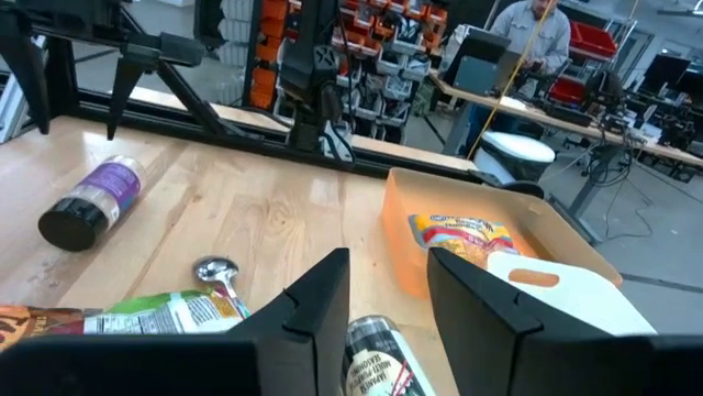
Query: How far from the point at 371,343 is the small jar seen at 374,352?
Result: 0.3 inches
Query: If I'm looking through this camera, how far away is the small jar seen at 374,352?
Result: 9.5 inches
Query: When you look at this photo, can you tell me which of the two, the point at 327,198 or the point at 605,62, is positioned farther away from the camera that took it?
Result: the point at 605,62
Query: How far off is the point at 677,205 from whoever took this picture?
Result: 147.4 inches
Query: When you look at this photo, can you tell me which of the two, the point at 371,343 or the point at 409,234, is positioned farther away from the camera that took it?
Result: the point at 409,234
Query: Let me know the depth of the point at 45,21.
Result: 10.7 inches
